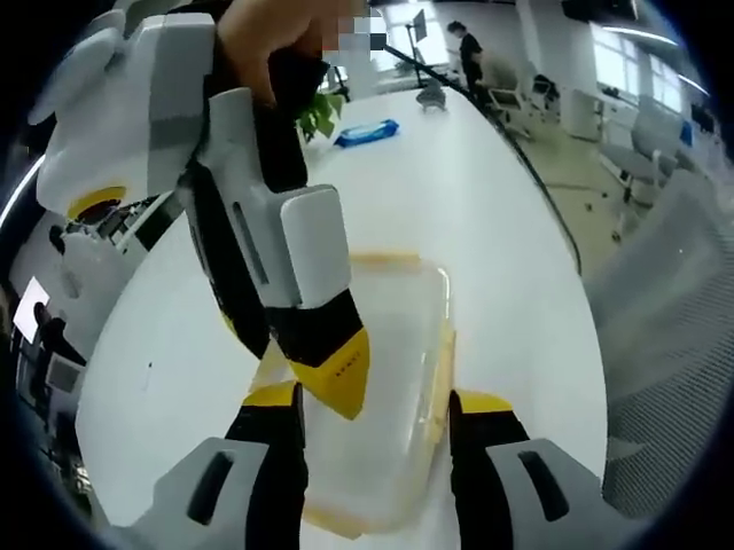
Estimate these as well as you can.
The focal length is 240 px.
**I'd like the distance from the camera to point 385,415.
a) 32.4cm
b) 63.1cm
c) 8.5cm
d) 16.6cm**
d

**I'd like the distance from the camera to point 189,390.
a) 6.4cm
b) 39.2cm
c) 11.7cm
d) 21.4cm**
d

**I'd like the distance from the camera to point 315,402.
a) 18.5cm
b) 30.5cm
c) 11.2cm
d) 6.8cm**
a

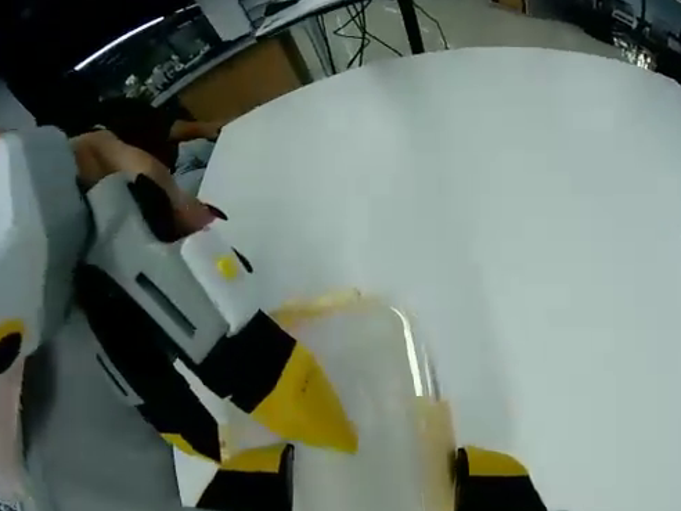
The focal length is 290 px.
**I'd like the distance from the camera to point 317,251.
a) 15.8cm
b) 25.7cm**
b

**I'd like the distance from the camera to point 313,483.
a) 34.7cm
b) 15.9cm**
b

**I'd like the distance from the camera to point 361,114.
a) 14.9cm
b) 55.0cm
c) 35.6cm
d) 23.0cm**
c

